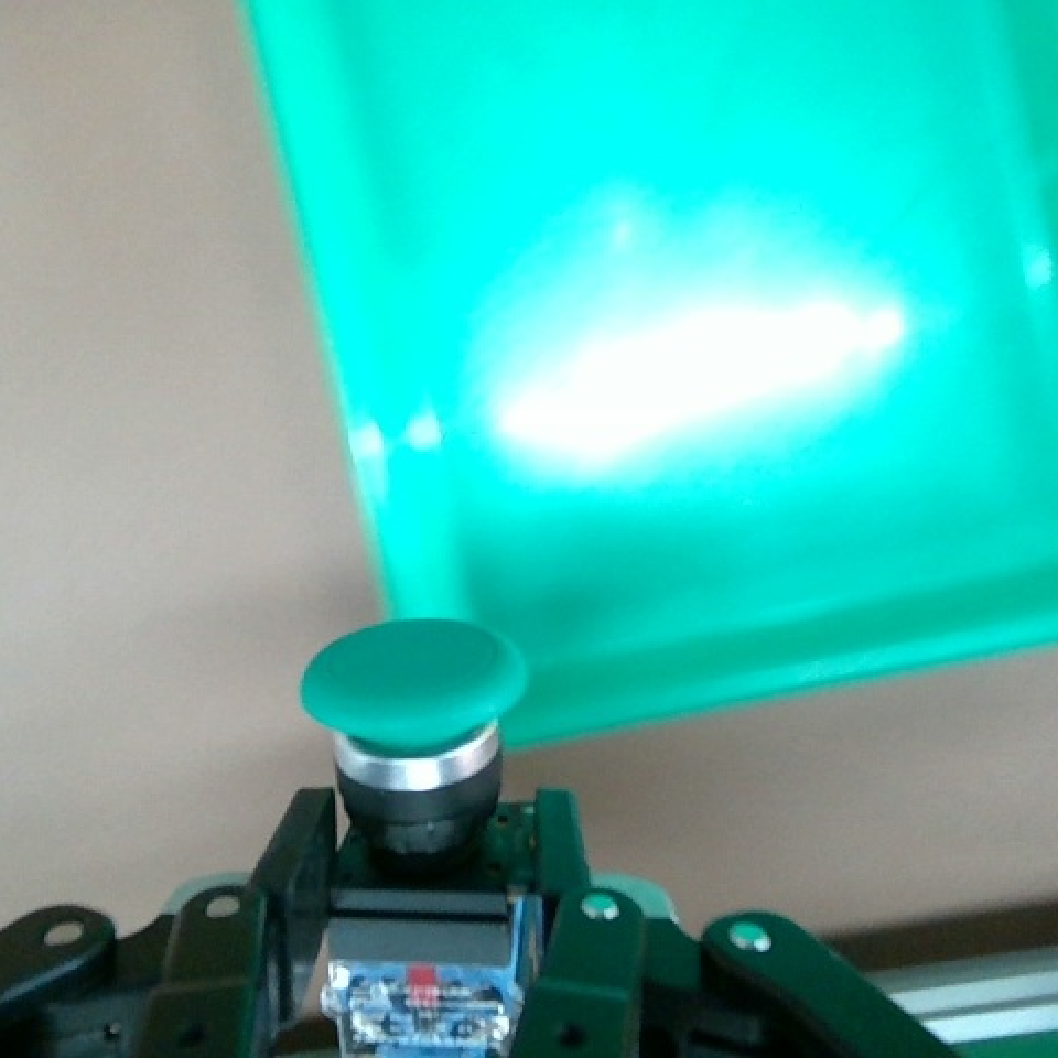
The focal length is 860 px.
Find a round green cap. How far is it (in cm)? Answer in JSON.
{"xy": [408, 688], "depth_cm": 14.7}
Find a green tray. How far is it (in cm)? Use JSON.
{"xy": [750, 325], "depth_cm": 28.7}
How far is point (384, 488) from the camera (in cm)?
28.6
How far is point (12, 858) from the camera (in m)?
0.34
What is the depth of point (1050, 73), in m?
0.26
